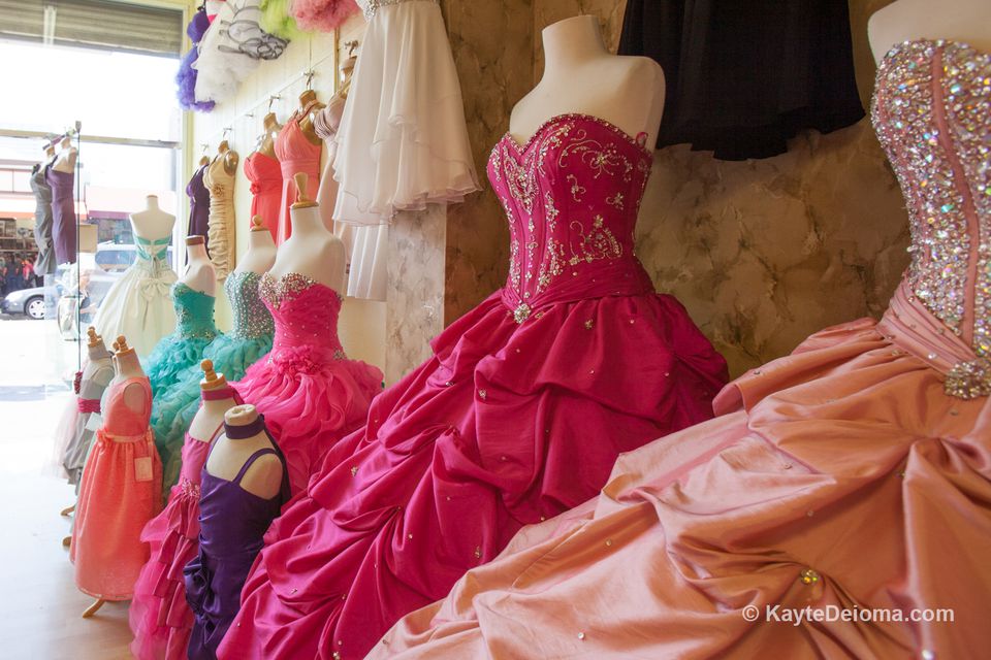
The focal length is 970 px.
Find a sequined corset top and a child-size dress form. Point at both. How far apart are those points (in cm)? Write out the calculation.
Sequined corset top: at (571, 211), depth ≈ 233.1 cm
Child-size dress form: at (117, 498), depth ≈ 328.5 cm
Difference in the image plane ≈ 170.3 cm
Depth difference = 328.5 - 233.1 = 95.4 cm
Distance = sqrt(difference in the image plane^2 + depth difference^2) = sqrt(170.3^2 + 95.4^2) = 195.2 cm
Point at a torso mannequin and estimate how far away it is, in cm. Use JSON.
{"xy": [589, 84], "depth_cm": 235.9}
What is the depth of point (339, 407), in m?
2.927
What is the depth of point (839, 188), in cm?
231.6
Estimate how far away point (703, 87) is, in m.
2.259
